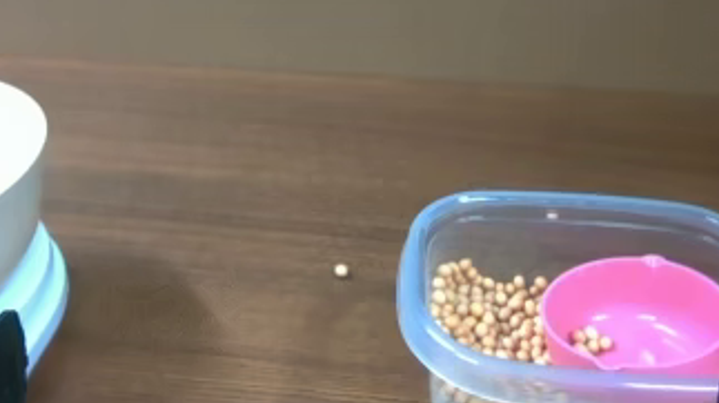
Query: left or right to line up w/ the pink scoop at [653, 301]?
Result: Right
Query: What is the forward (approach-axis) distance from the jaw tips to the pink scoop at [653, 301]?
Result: ~17.5 cm
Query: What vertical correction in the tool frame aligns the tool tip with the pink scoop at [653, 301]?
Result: Down by 13.8 cm
